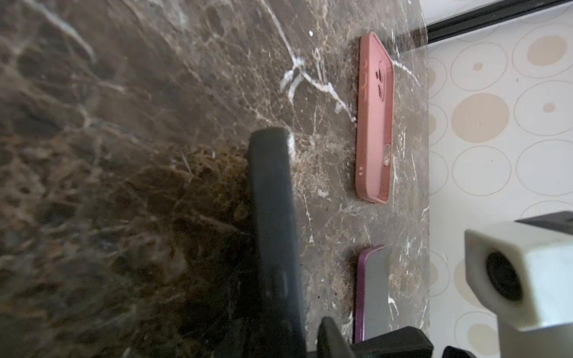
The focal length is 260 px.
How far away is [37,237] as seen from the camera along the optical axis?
63 mm

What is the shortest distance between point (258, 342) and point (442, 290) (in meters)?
0.626

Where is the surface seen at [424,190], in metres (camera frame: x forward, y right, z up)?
(0.518, 0.268, -0.021)

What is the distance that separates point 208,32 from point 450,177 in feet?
2.165

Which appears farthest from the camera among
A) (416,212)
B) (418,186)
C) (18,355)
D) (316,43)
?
(418,186)

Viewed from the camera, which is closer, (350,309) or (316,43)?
(316,43)

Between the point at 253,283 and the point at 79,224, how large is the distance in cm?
7.7

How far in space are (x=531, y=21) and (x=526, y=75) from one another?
108 millimetres

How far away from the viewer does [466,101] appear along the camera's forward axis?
61.9 centimetres

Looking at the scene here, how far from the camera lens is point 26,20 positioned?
0.207 ft

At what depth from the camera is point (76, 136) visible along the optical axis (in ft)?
0.231

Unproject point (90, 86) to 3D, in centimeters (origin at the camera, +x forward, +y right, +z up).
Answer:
(7.4, -5.6, 2.4)

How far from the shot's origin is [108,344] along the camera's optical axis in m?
0.075

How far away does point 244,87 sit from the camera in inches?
4.88

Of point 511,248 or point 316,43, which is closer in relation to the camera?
point 511,248

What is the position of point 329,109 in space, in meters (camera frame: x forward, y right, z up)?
(0.198, 0.032, 0.048)

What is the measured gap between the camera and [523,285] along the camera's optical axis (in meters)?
0.091

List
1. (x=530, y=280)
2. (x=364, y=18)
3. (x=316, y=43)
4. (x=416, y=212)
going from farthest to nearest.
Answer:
(x=416, y=212), (x=364, y=18), (x=316, y=43), (x=530, y=280)

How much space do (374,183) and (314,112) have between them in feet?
0.422

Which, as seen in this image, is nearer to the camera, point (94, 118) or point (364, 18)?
point (94, 118)

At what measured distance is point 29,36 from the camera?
0.208 ft

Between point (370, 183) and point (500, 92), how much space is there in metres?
0.532

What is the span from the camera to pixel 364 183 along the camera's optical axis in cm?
22.9
